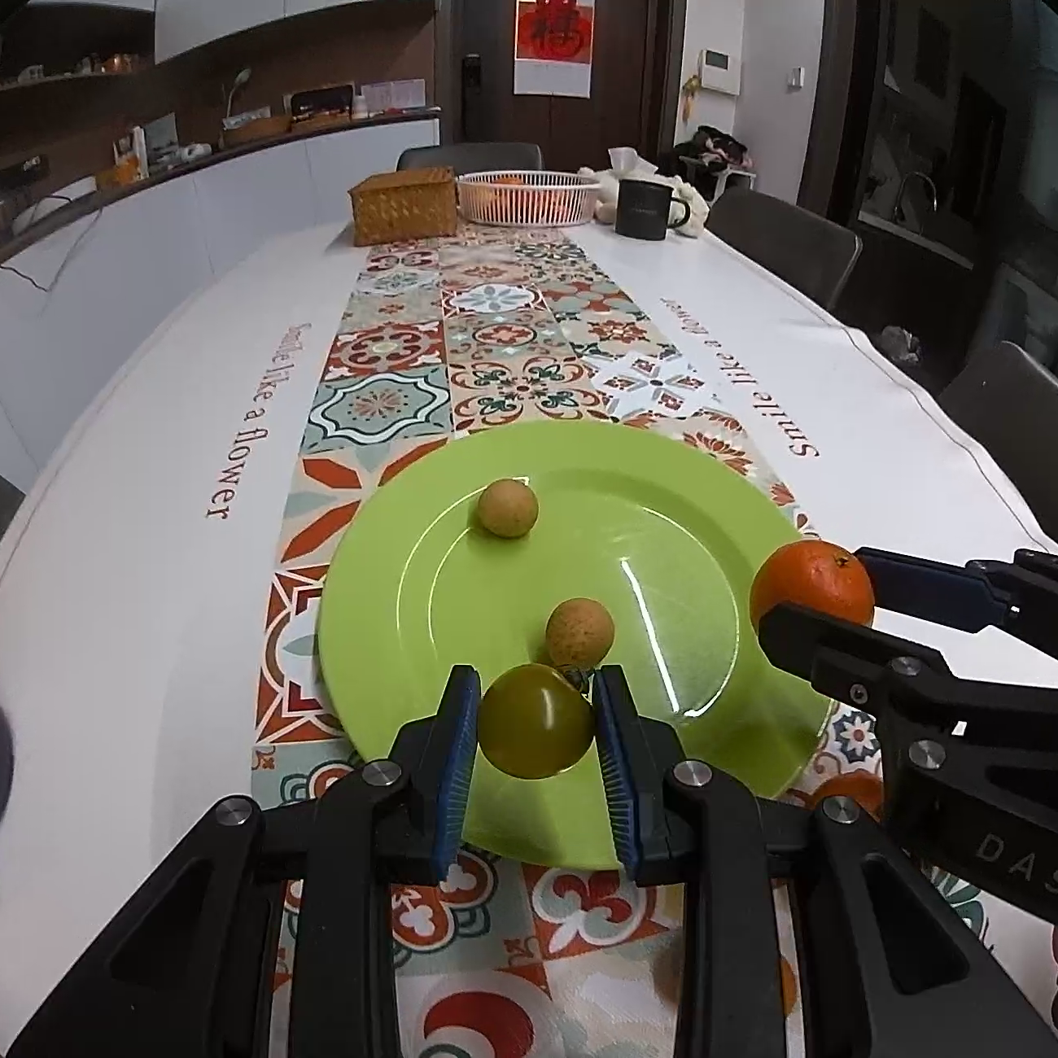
Tearing strips off a print of this image starting at its top, which of the small yellow-green round fruit at pixel (534, 725) or the black mug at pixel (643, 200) is torn away first? Return JSON. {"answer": "the black mug"}
Which side of the photo, top or bottom, should a crop start from so that the black mug disappears before the small yellow-green round fruit at pixel (534, 725)? Return JSON. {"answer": "top"}
Were the two exactly the same model, which would appear bigger in this gripper's view, the small yellow-green round fruit at pixel (534, 725) or the black mug? Return JSON. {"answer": "the small yellow-green round fruit"}
